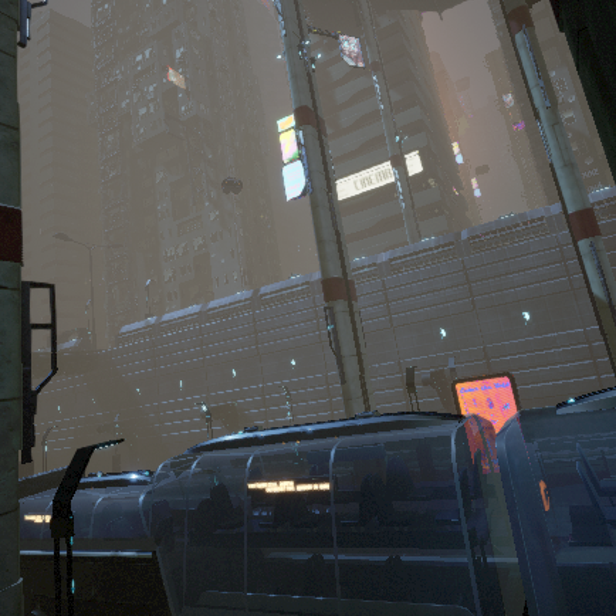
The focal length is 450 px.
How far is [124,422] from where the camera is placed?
44565 millimetres

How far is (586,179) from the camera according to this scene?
35.6 metres

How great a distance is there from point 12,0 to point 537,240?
27.9m

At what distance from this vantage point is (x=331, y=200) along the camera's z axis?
2223 centimetres

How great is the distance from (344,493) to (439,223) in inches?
1448

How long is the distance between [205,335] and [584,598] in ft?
120

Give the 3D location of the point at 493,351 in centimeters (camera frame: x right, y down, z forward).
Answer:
(1206, 270, 2907)

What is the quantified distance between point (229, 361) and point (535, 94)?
3114 cm

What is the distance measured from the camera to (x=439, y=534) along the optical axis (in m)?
7.13

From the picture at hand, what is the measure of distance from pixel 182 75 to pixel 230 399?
4546 cm

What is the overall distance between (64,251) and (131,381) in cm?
4486

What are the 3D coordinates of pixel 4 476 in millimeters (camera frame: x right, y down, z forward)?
(-5092, 2778, 8494)

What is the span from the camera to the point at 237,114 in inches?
2668

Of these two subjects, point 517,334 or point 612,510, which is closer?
point 612,510

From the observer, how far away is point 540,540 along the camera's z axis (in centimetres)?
754

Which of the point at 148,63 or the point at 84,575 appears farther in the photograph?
the point at 148,63

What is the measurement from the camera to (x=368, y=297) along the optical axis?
33716 mm

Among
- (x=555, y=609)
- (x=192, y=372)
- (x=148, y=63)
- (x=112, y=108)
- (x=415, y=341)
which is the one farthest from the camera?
(x=112, y=108)

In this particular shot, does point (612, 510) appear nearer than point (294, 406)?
Yes

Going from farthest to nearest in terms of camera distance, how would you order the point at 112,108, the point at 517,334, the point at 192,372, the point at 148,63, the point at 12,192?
the point at 112,108, the point at 148,63, the point at 192,372, the point at 517,334, the point at 12,192

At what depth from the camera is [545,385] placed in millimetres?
27462

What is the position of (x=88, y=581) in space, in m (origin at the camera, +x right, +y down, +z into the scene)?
(-4.57, 5.68, 10.71)

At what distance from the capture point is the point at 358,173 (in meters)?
46.4
